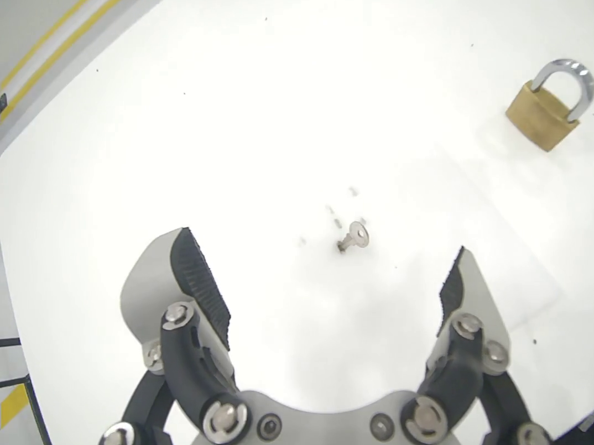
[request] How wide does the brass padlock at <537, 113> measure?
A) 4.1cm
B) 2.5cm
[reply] A
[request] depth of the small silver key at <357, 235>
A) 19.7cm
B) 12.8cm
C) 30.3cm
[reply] A
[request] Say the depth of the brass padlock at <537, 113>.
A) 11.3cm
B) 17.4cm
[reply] B
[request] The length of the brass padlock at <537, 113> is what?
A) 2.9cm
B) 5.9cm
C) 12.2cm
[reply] B
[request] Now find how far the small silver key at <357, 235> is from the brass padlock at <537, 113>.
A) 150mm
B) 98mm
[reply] A
